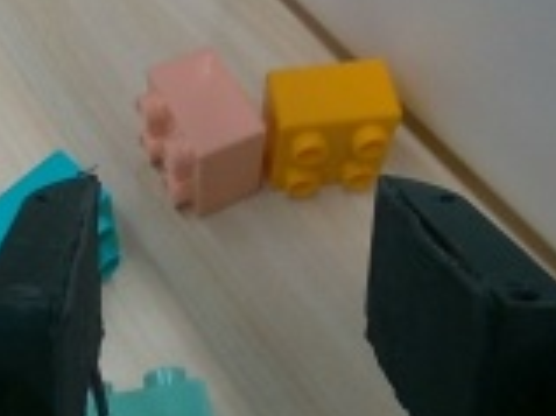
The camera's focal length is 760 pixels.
How far is the pink brick at (x=201, y=134) from me, looking through this camera (centimeters)? Tell me briefly.
Answer: Approximately 18.8 centimetres.
How far is the spot at (x=134, y=386) from me, looking through this camera (centimeters)? Tell me briefly.
Answer: Approximately 18.6 centimetres.
How far is the spot at (x=260, y=403) from me, looking through this camera (centimeters)? Tell me briefly.
Answer: Approximately 18.8 centimetres.
How far is the spot at (x=50, y=141) from me, looking through this camera (centimeters)? Tell me briefly.
Answer: Approximately 21.9 centimetres.
